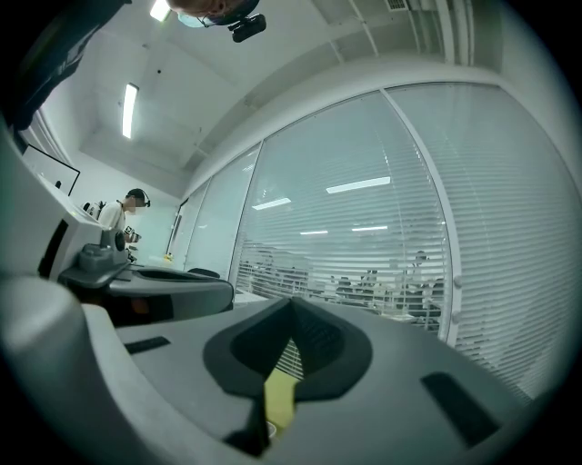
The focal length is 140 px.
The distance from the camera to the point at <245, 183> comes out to 106 centimetres.
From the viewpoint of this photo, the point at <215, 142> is 232 centimetres away.
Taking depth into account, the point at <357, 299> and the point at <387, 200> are 37 centimetres apart.
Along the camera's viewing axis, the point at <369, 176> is 51 centimetres out.
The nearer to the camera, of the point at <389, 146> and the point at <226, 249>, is the point at <389, 146>.
